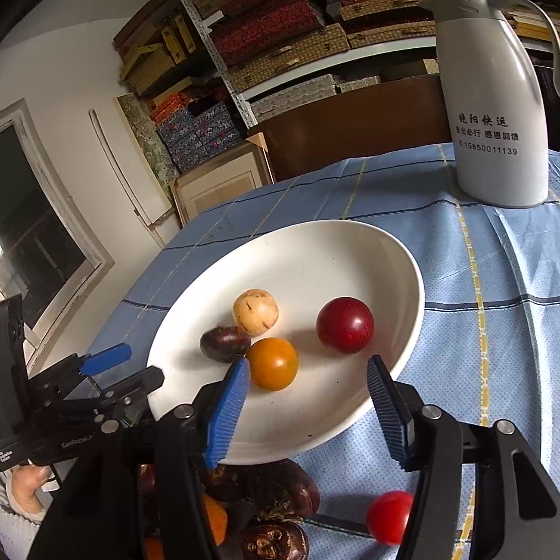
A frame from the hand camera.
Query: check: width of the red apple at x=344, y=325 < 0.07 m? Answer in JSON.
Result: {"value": true}
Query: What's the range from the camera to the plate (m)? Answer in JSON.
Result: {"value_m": 0.284}
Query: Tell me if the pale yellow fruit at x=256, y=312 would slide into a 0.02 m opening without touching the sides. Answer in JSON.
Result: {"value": false}
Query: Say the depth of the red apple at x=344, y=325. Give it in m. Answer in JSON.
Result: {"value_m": 0.171}
